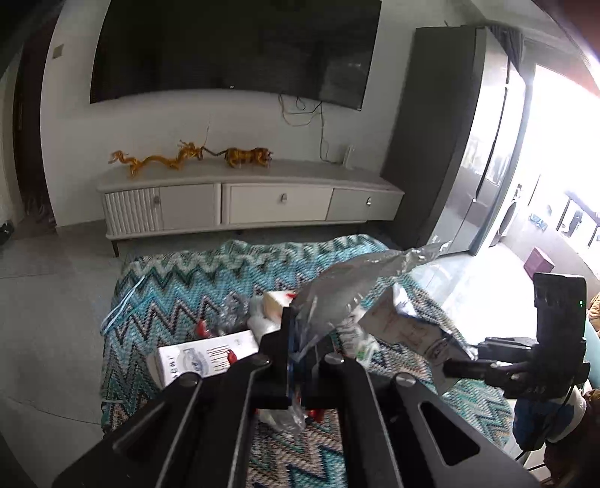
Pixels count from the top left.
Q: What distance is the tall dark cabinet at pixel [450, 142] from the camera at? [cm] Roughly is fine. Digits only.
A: 105
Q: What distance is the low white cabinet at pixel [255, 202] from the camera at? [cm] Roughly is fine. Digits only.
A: 114
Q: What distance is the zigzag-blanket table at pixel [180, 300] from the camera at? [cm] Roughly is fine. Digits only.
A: 33
